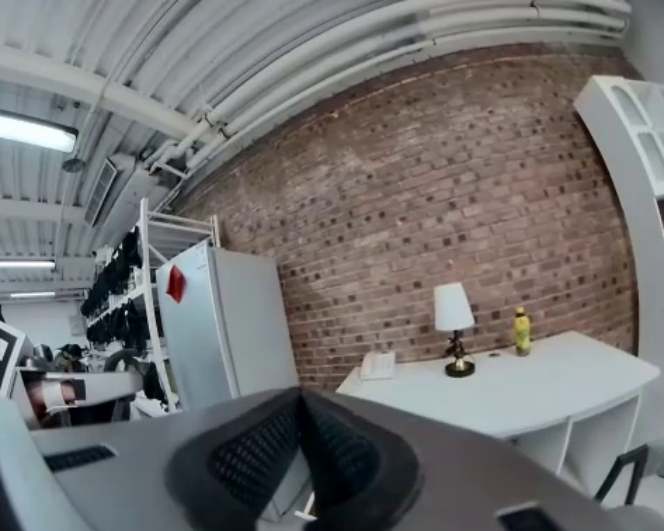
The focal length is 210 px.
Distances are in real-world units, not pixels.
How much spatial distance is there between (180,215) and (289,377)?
194.1cm

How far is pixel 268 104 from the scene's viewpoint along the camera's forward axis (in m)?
1.22

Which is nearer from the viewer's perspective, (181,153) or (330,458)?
(330,458)

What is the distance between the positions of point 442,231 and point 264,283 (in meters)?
1.00

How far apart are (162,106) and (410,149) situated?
1.87 m

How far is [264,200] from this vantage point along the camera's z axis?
1.46 metres

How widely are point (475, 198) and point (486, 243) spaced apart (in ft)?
0.78

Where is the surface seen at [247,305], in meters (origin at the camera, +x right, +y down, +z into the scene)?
(-0.415, 0.196, 0.976)

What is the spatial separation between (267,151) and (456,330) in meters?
1.68

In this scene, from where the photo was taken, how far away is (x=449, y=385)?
0.71 m

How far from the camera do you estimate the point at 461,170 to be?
1023 millimetres

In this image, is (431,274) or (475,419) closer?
(475,419)

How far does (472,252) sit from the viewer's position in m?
0.99

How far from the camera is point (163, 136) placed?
1459 mm

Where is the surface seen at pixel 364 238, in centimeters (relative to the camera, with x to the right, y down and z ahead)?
(18.2, -15.4, 118.9)

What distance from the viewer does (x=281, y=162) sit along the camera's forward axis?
1430mm

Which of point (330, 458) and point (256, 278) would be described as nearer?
point (330, 458)

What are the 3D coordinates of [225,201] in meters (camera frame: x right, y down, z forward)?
(-0.883, -0.554, 1.611)

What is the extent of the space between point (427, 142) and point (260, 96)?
1.12 meters

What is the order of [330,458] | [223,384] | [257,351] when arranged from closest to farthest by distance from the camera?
[330,458]
[223,384]
[257,351]

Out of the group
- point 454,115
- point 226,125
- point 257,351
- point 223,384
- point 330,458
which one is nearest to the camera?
point 330,458

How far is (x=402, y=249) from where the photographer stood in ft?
3.66

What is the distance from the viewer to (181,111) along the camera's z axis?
134.1cm
